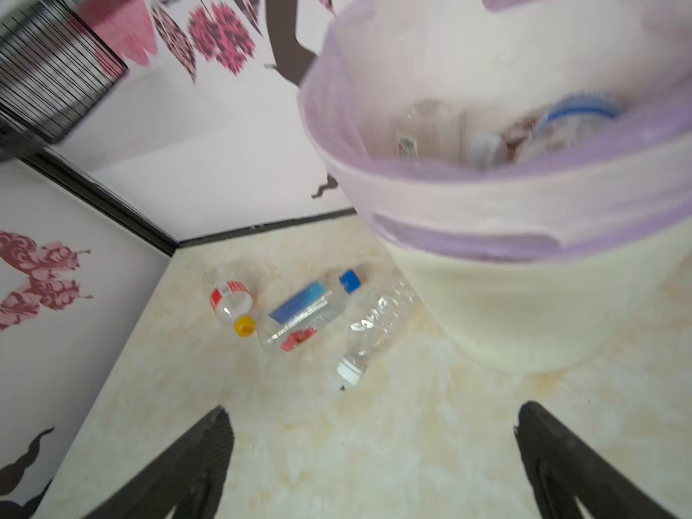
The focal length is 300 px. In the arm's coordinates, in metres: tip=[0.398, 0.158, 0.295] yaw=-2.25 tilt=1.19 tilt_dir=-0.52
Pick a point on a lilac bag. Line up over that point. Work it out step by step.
Lilac bag: pixel (535, 229)
Where the gripper would land: (483, 489)
Offset right in the picture ≈ 0.066 m
Offset up in the picture ≈ 0.058 m
Picture right, in the arm's axes = (cos(yaw), sin(yaw)) = (cos(-2.25), sin(-2.25)) = (-0.628, -0.778)
Picture up, in the arm's axes = (-sin(yaw), cos(yaw)) = (0.778, -0.628)
Move = offset right · picture right + offset up · picture up = 0.066 · (-0.628, -0.778) + 0.058 · (0.778, -0.628) = (0.004, -0.088) m
Goal = tip + move = (0.398, 0.158) + (0.004, -0.088) = (0.402, 0.070) m
Distance to move = √(0.004² + (-0.088)²) = 0.088 m
Lined up to begin with (within 0.02 m)? 0.088 ≥ 0.02, so no
